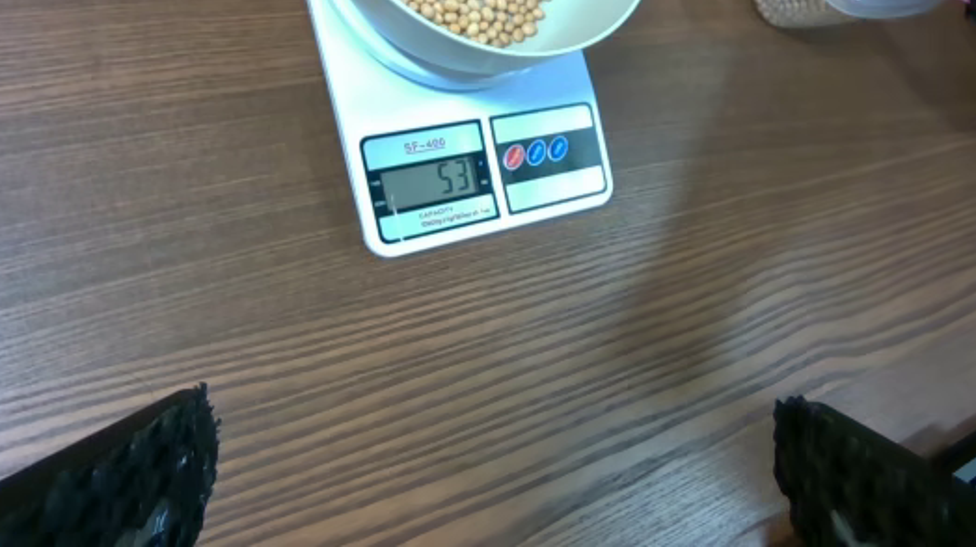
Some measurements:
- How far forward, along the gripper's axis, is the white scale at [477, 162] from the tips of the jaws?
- ~23.6 centimeters
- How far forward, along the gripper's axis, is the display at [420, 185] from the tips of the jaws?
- ~21.7 centimeters
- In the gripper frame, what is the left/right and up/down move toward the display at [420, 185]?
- Left: 4.7 centimeters; down: 5.3 centimeters
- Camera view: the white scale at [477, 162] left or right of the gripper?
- Left
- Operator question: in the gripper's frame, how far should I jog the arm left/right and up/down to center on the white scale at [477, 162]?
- Left: 1.8 centimeters; down: 4.8 centimeters
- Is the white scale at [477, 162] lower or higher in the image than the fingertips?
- Higher
